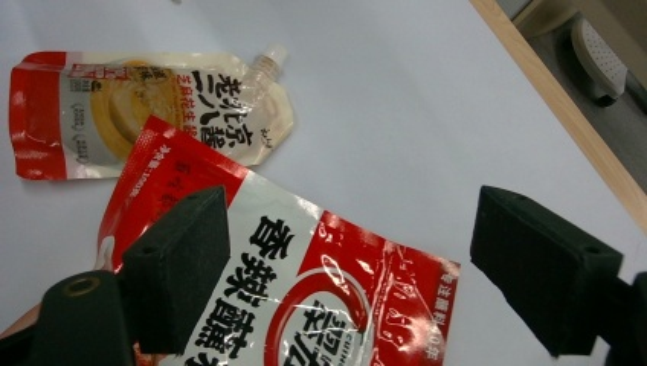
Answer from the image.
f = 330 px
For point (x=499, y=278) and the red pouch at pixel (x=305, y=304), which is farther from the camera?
the red pouch at pixel (x=305, y=304)
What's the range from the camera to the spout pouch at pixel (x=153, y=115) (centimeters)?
~20.2 cm
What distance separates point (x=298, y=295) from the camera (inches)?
~7.9 in
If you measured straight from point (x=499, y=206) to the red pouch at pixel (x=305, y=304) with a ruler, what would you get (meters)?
~0.143 m
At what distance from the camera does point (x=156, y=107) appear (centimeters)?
~20.5 cm
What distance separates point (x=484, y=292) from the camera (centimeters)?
~24.9 cm
